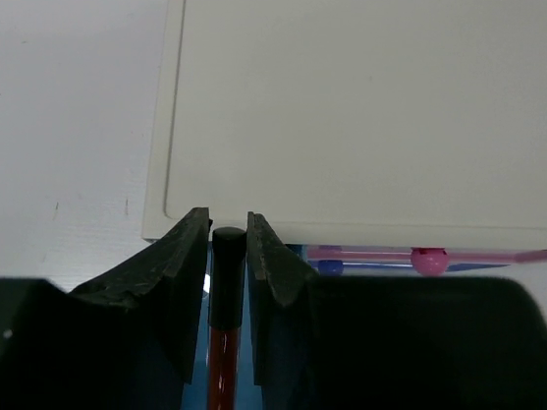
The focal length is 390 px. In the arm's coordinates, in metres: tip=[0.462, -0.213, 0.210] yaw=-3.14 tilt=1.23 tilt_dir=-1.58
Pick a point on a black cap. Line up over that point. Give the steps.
Black cap: at (227, 268)
Going straight down, the gripper lands at: (224, 220)
Gap right in the image ≈ 0.001 m
Gap up in the image ≈ -0.019 m
Image right, in the arm's axes = (cos(yaw), sin(yaw)) = (cos(-3.14), sin(-3.14)) = (-1.000, -0.002)
Image up, in the arm's axes = (-sin(yaw), cos(yaw)) = (0.002, -1.000)
Move = gap right × image right + gap up × image up = 0.001 × (-1.000, -0.002) + (-0.019) × (0.002, -1.000) = (-0.001, 0.019) m
Goal = tip + move = (0.462, -0.213) + (-0.001, 0.019) = (0.461, -0.194) m
Distance to move = √((-0.001)² + 0.019²) = 0.019 m
Lined up before the move (within 0.02 m)? 0.019 < 0.02, so yes
